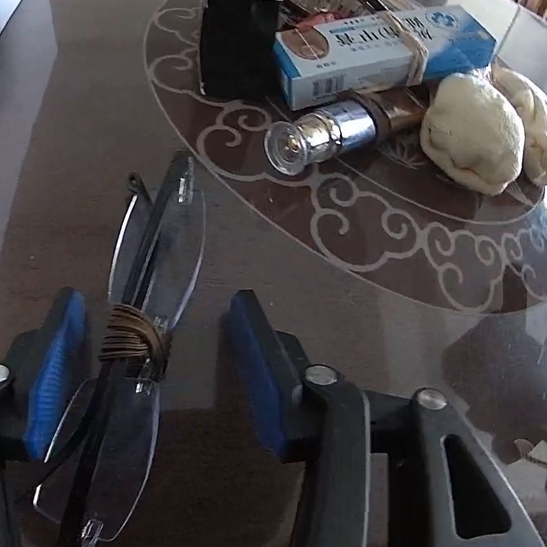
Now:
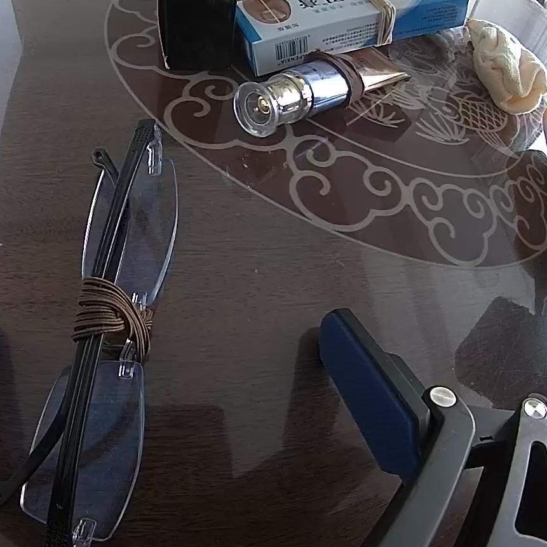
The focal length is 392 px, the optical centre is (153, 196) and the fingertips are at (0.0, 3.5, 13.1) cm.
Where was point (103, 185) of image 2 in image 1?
[134, 211]
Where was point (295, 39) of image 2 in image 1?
[332, 77]
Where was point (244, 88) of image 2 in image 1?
[277, 127]
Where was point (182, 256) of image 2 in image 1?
[204, 284]
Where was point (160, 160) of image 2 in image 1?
[191, 191]
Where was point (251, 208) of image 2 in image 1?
[273, 242]
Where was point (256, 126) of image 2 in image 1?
[285, 163]
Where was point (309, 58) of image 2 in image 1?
[342, 96]
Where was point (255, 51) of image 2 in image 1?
[293, 87]
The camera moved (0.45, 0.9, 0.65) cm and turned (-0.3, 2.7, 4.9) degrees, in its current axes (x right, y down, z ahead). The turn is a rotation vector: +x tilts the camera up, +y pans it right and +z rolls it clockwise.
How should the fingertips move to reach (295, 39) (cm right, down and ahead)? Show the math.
In image 1: (332, 77)
Lens distortion: too large to triangulate
Estimated depth ~ 16.9 cm
Right of the camera ~ 6.9 cm
Down from the camera ~ -7.6 cm
From the fingertips = (right, down, depth) - fingertips = (6.9, -7.6, 16.9) - (0.0, 3.5, 13.1) = (6.9, -11.1, 3.8) cm
Would closing now pinch that exact spot? no
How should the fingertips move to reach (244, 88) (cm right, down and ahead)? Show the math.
In image 1: (277, 127)
Lens distortion: small
Without the rotation = (277, 127) rotated by (0.3, -2.7, -4.9) degrees = (251, 116)
Parallax in y = 116 - 88 = 28 px
Pixels from centre = 116 - 196 = -80 px
Depth = (focal length * move down - pixels from centre * move ahead) / parallax = (392 * 0.9 - (-80) * 0.65) / 28 = (352.8 - (-52)) / 28 = 404.8 / 28 = 14.5 cm
Right of the camera ~ 3.5 cm
Down from the camera ~ -4.2 cm
From the fingertips = (right, down, depth) - fingertips = (3.5, -4.2, 14.5) - (0.0, 3.5, 13.1) = (3.5, -7.7, 1.4) cm
Would closing now pinch that exact spot? no
